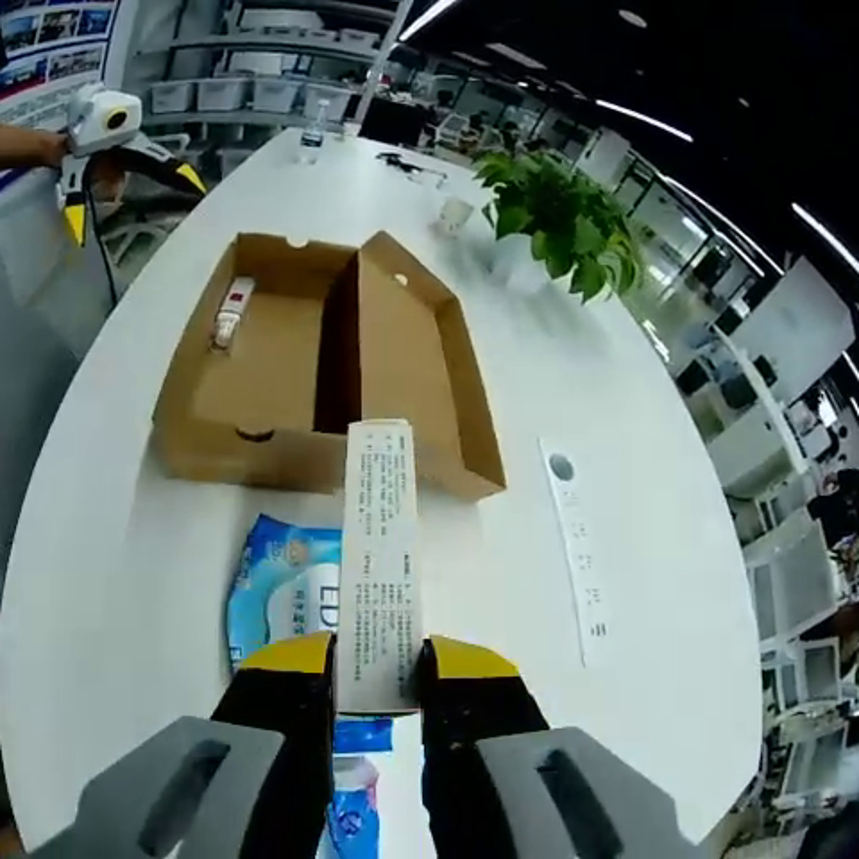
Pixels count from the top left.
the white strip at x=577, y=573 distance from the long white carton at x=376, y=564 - 0.353 metres
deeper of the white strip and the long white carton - The white strip
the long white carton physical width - 0.025 metres
